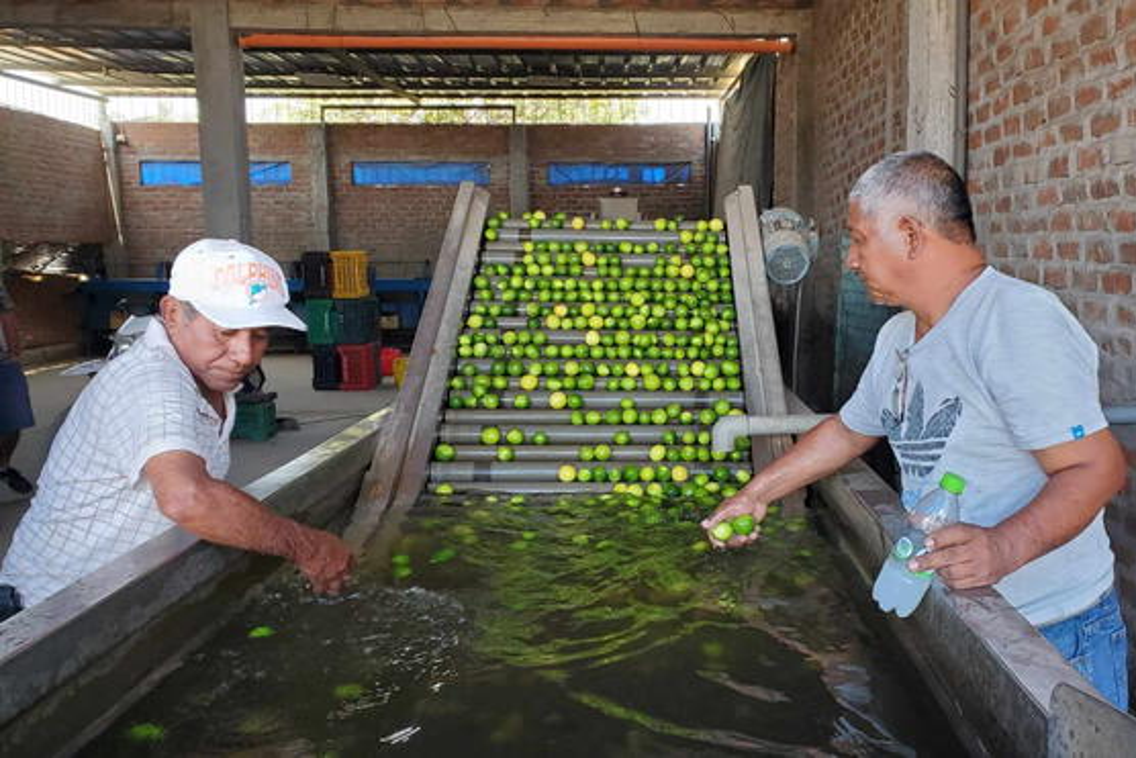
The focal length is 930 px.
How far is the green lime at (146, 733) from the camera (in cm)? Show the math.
Opposite edges: (127, 732), (166, 732)
Real span ≈ 9.3 cm
Apparent span = 166 − 127 = 39 px
Distance = focal length × real span / apparent span = 930 × 9.3 / 39 = 221.8 cm
